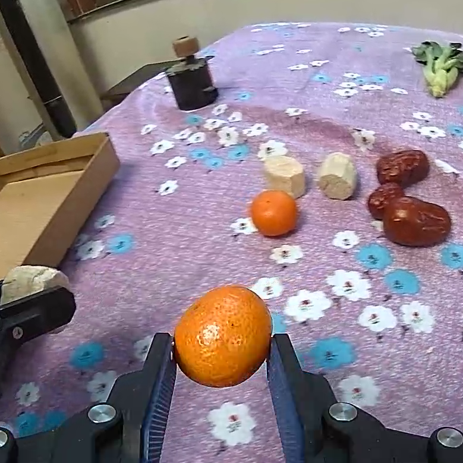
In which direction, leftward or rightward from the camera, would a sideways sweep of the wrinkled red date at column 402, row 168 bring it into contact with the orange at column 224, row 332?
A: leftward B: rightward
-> A: leftward
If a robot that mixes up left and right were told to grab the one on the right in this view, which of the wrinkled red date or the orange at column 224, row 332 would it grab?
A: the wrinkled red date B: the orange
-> B: the orange
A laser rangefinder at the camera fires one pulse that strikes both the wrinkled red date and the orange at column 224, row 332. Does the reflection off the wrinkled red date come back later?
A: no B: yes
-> B: yes
